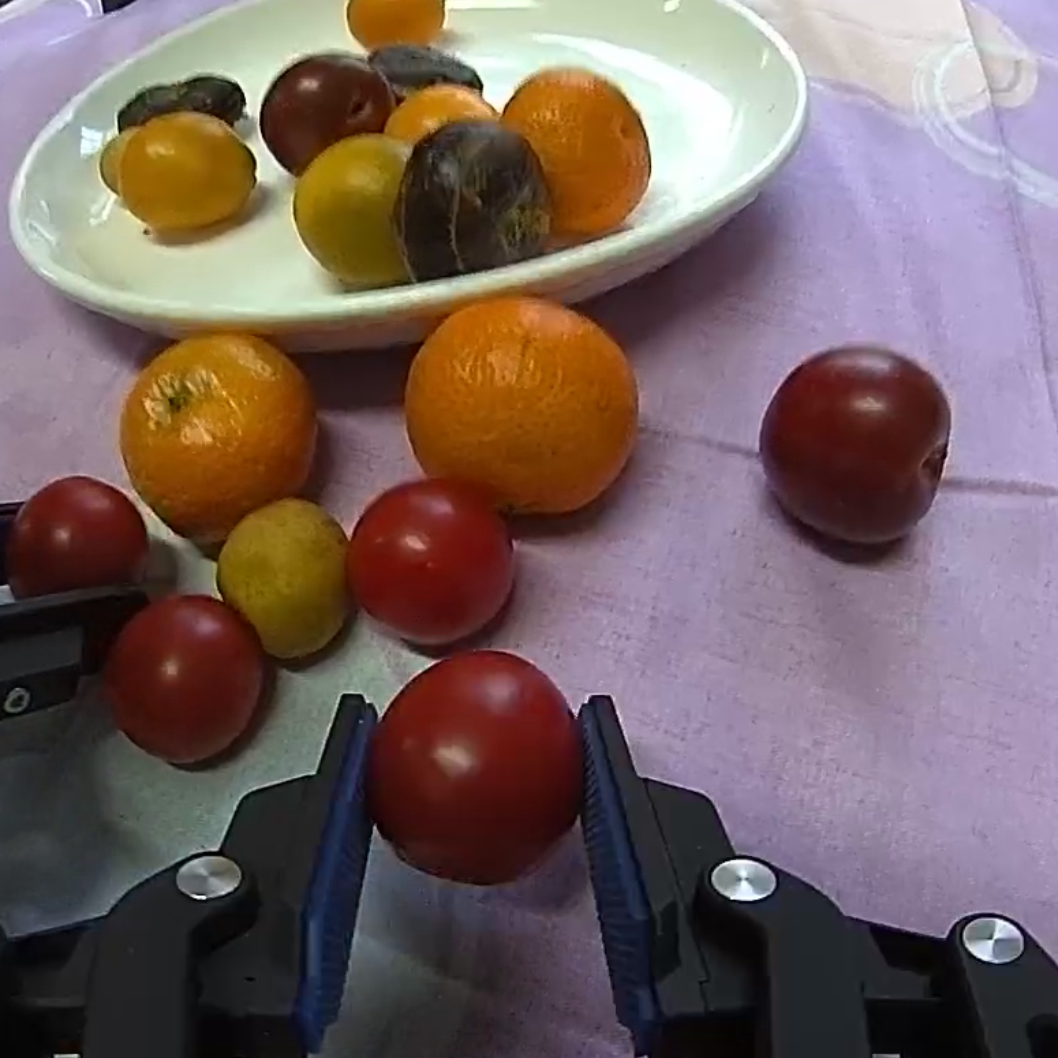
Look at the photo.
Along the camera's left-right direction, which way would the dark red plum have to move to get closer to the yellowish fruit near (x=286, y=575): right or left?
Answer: left
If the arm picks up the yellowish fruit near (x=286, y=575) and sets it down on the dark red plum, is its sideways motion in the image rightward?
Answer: yes
